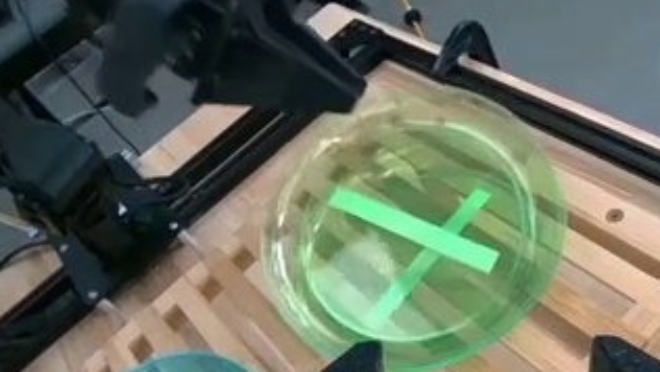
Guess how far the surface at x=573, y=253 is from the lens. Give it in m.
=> 0.33 m
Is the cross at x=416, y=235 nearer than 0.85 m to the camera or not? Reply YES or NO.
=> YES
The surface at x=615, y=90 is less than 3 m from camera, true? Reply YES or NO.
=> YES
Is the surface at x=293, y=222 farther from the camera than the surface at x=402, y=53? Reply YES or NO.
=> NO
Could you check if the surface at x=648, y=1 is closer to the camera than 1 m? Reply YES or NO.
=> NO
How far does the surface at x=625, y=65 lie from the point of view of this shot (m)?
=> 2.00 m
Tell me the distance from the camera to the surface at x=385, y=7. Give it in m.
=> 2.90 m
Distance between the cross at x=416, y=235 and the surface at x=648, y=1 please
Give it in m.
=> 2.14 m
